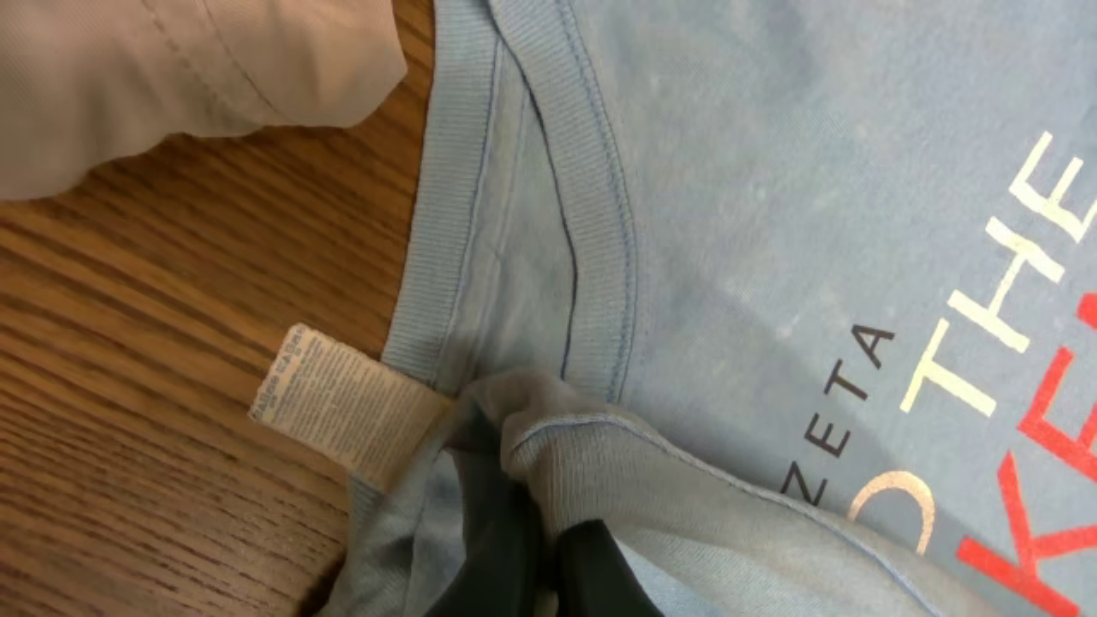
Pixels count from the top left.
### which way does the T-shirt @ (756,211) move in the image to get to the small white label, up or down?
Down.

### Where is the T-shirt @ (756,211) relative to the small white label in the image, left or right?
Right.

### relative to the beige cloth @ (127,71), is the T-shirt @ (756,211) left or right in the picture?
Right.

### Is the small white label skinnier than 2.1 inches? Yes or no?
Yes.

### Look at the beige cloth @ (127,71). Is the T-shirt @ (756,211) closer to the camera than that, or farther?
Farther.

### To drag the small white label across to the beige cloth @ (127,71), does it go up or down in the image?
Up.

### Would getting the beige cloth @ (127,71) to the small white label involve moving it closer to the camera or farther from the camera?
Farther.

